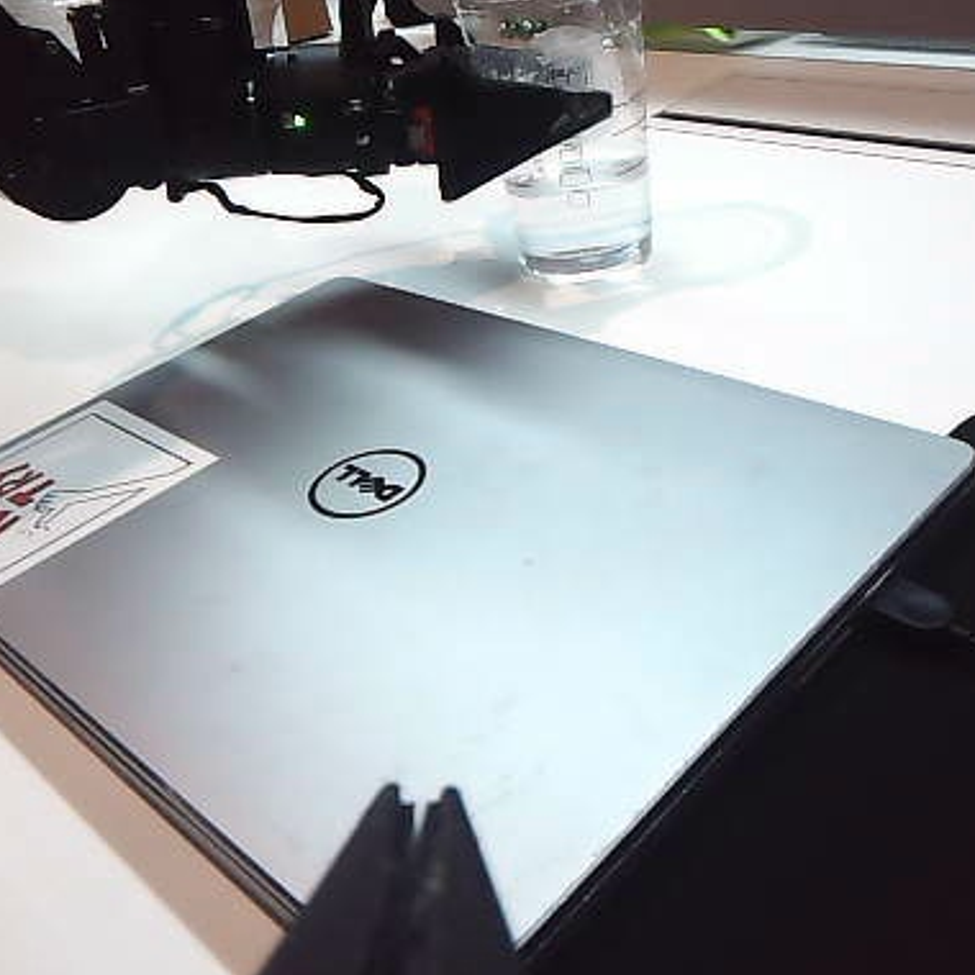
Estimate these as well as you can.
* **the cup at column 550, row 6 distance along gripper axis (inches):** 16.5
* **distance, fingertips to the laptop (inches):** 10.3
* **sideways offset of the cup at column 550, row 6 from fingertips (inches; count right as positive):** 0.3
